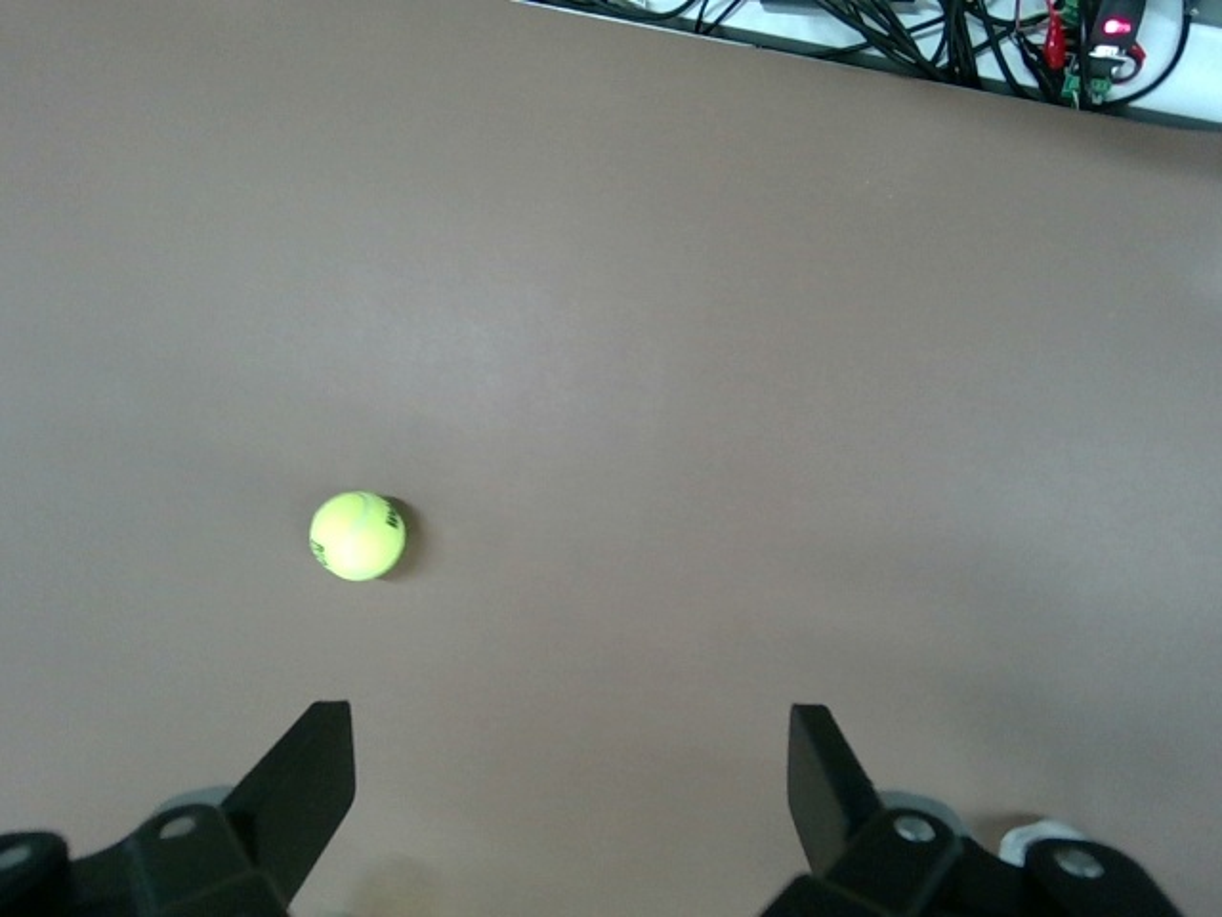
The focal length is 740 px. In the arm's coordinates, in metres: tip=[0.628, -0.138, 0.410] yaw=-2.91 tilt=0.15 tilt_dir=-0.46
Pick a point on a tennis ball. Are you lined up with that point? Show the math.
Tennis ball: at (358, 533)
Spot straight below the gripper: (669, 551)
Gap right in the picture: about -0.229 m
Gap up in the picture: about 0.019 m
Picture right, in the arm's axes = (cos(yaw), sin(yaw)) = (cos(-2.91), sin(-2.91)) = (-0.973, -0.230)
Picture up, in the arm's axes = (-sin(yaw), cos(yaw)) = (0.230, -0.973)
Move = gap right * picture right + gap up * picture up = -0.229 * (-0.973, -0.230) + 0.019 * (0.230, -0.973) = (0.227, 0.034) m
Target = tip + move = (0.628, -0.138) + (0.227, 0.034) = (0.855, -0.104) m
Length of the move = sqrt(0.227^2 + 0.034^2) = 0.230 m
Lined up (within 0.02 m)? 0.230 >= 0.02, so no
